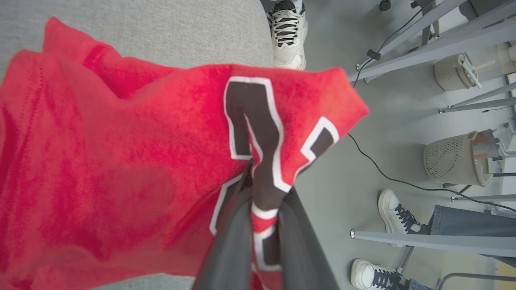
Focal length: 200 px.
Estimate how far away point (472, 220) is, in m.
0.703
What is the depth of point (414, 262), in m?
0.998
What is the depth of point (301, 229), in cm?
6.2
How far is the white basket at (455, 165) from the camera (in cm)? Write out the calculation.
Real size ≈ 24.5 cm
Edges: (448, 138), (460, 184)
Size in pixels = sqrt((460 - 448)^2 + (184 - 138)^2) = 48 px
Depth = focal length * real size / size in pixels = 200 * 24.5 / 48 = 102.1 cm
